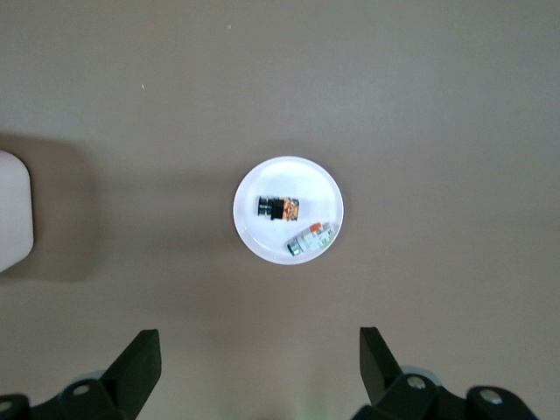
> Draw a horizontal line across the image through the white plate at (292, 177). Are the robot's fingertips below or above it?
below
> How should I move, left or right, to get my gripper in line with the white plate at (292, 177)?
right
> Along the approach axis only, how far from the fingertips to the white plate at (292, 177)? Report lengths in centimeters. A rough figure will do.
41
